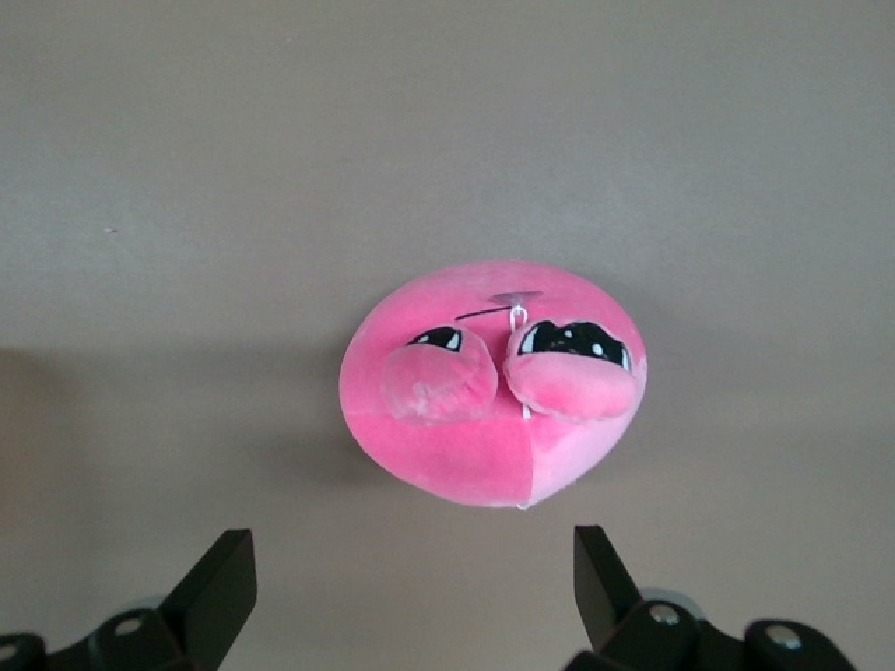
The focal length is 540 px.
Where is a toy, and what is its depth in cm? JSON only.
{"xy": [492, 378], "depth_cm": 22.1}
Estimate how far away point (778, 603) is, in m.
0.415
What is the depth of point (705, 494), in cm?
40.8
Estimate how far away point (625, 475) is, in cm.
40.9
